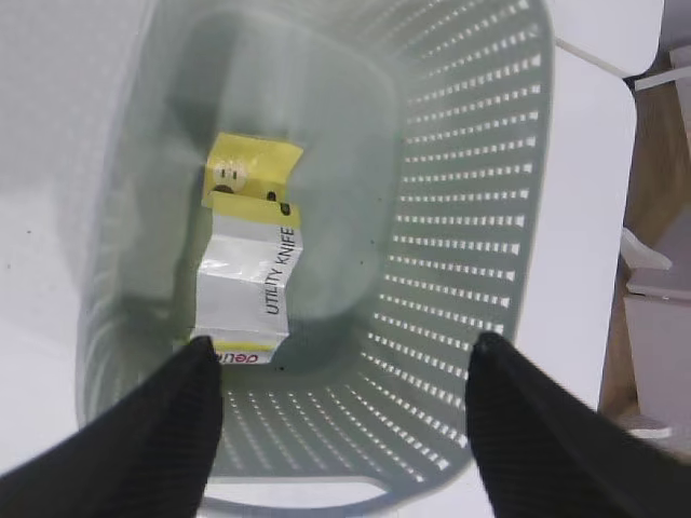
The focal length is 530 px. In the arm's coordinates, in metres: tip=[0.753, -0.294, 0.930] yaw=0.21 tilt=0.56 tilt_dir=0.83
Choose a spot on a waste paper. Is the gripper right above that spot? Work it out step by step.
Waste paper: at (251, 270)
Going straight down, the gripper lands at: (216, 275)
Gap right in the image ≈ 0.014 m
Gap up in the image ≈ 0.001 m
Image right, in the arm's axes = (cos(yaw), sin(yaw)) = (cos(0.21), sin(0.21)) = (0.978, 0.208)
Image up, in the arm's axes = (-sin(yaw), cos(yaw)) = (-0.208, 0.978)
Move = gap right × image right + gap up × image up = 0.014 × (0.978, 0.208) + 0.001 × (-0.208, 0.978) = (0.013, 0.004) m
Target = tip + move = (0.753, -0.294) + (0.013, 0.004) = (0.766, -0.290) m
Distance to move = √(0.013² + 0.004²) = 0.014 m
Lined up (within 0.02 m)? 0.014 < 0.02, so yes
